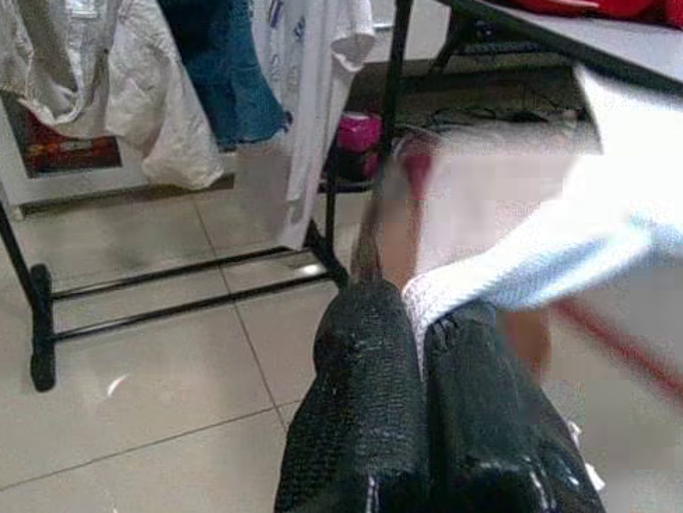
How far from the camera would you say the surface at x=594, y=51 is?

0.607 metres

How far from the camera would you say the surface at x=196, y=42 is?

0.881 metres

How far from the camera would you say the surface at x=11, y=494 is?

0.862 metres

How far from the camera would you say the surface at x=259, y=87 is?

0.872 metres

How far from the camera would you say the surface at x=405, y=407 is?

0.062 metres

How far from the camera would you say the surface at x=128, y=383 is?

1.015 metres

